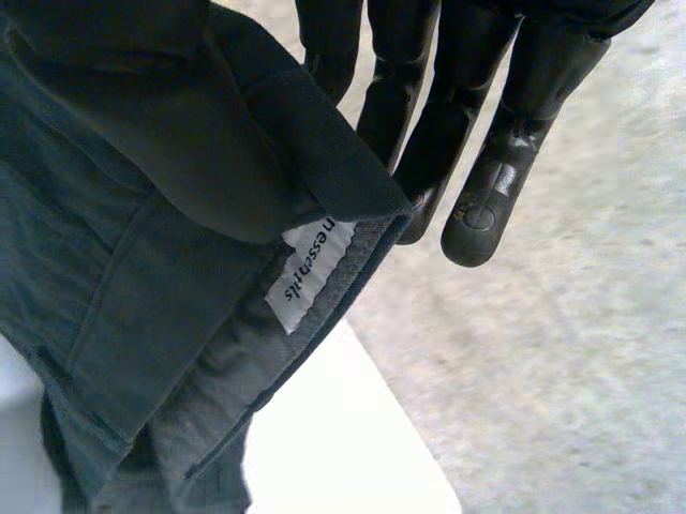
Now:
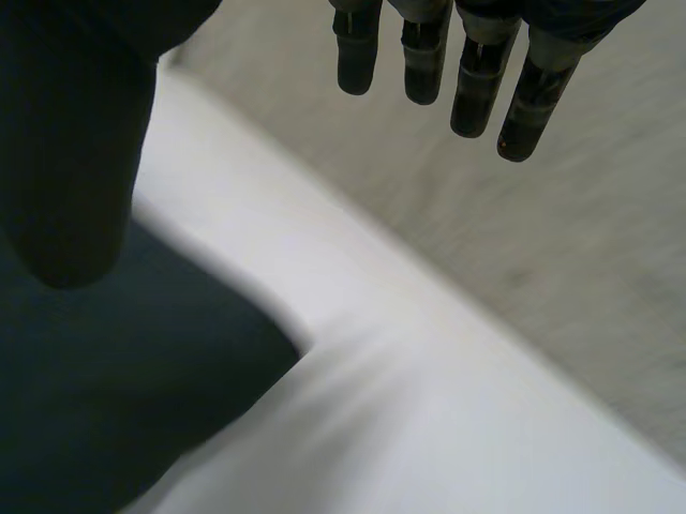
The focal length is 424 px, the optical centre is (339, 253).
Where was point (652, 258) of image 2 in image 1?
[449, 286]
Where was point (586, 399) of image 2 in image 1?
[375, 371]
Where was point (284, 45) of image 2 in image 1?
out of view
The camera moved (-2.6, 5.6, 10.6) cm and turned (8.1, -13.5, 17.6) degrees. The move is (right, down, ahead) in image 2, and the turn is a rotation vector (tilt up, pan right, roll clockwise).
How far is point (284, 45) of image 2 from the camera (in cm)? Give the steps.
Match in image 1: out of view, so can't triangulate
Depth: about 72.0 cm
